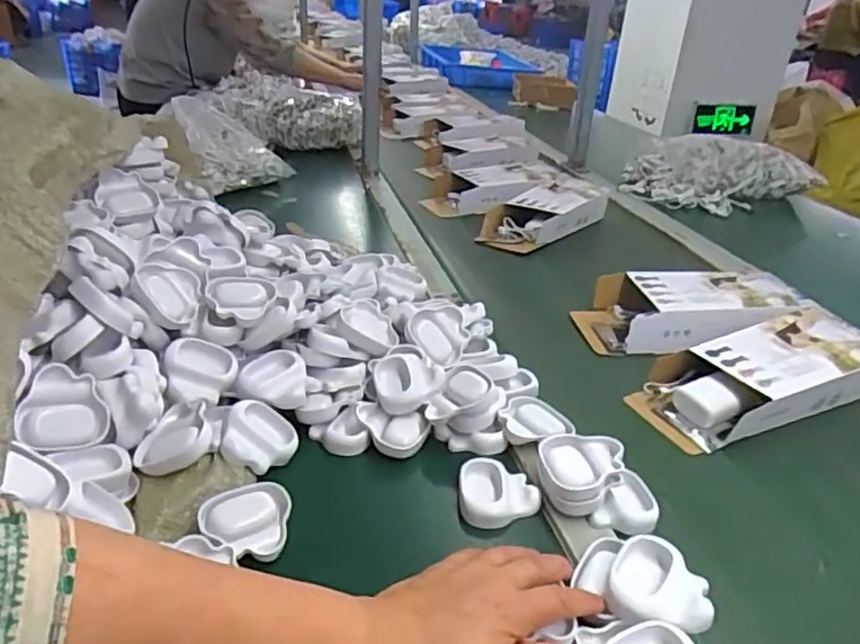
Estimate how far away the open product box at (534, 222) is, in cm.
104.8
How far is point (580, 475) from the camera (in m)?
0.490
